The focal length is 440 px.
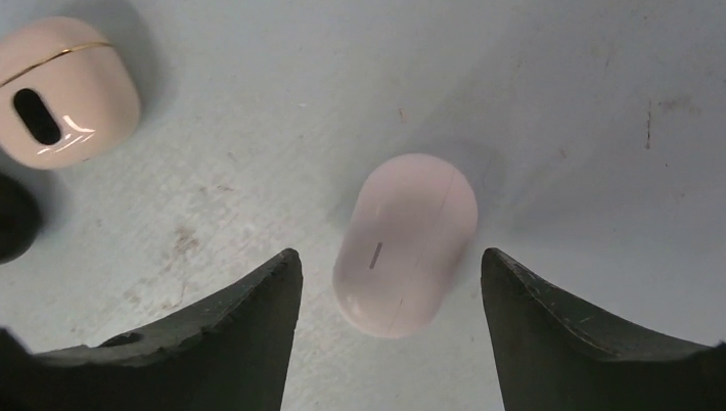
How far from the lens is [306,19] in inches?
5.75

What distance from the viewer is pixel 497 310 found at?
0.123 metres

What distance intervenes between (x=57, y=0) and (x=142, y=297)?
0.118 metres

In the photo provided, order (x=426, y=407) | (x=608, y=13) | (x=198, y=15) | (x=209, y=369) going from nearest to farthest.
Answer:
(x=209, y=369)
(x=608, y=13)
(x=198, y=15)
(x=426, y=407)

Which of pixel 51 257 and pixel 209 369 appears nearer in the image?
pixel 209 369

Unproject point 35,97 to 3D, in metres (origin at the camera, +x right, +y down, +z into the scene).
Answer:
(-0.105, -0.035, 0.148)

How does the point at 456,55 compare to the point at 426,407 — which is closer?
the point at 456,55

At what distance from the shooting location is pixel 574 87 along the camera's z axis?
0.443 ft

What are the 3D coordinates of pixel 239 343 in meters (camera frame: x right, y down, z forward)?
(-0.025, 0.029, 0.093)

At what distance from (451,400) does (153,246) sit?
13.8 cm

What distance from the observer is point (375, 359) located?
0.181m

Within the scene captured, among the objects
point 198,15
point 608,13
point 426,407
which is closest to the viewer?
point 608,13

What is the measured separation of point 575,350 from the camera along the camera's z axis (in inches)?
2.76

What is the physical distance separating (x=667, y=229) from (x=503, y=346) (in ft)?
0.250

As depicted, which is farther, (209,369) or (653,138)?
(653,138)

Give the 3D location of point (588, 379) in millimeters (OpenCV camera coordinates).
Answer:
(35, 27, 66)

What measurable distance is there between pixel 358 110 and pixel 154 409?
11.2cm

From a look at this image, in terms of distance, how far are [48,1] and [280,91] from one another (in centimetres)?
9.0

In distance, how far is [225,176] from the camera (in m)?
0.169

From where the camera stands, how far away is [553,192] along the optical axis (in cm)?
14.6

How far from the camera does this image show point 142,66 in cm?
16.3

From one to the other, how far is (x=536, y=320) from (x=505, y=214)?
68 mm

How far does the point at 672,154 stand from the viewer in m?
0.135
